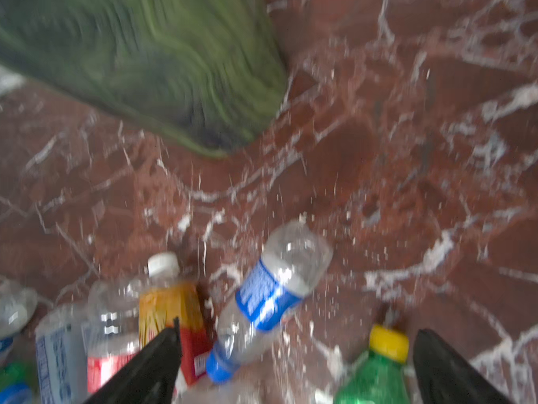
Input: Compare the red label at pixel (102,366) and the yellow cap at pixel (388,343): which one is farther from the gripper's fingertips?
Output: red label
Input: What is the camera-frame offset (left/right, up/down, forward/back) of the red label at pixel (102,366) relative to the blue-labelled bottle at pixel (283,277)? Measure in inches. Count right and down and forward as positive.
Output: [-7.2, +3.8, +1.6]
